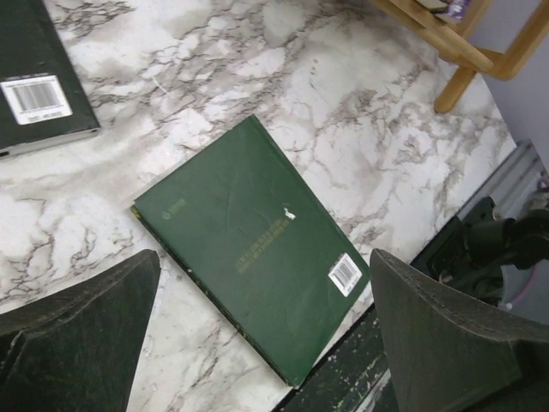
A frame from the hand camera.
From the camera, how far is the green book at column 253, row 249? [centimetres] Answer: 33.6 cm.
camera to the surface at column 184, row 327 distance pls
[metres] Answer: 0.306 m.
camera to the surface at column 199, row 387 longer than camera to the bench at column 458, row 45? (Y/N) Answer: N.
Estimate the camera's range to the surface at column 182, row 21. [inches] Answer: 14.3 in.
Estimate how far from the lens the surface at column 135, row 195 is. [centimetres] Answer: 30.7 cm.
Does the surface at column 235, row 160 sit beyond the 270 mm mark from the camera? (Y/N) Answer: Y.
